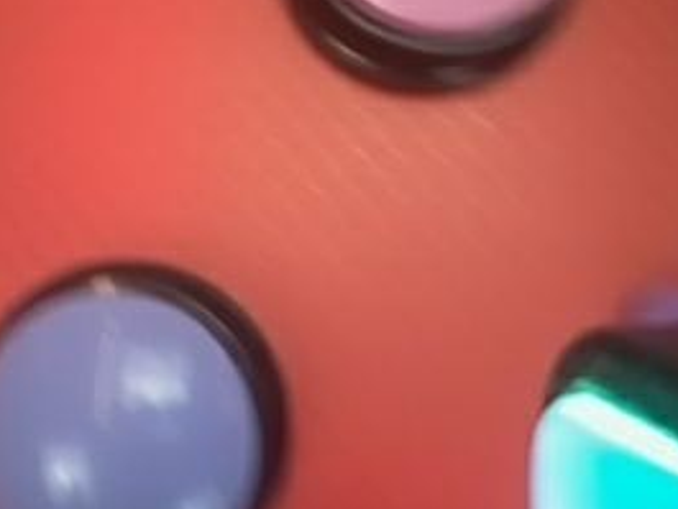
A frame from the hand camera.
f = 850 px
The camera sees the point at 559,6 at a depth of 22.9 centimetres.
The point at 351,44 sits 23.1 centimetres from the camera.
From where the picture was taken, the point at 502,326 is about 24.0 centimetres away.
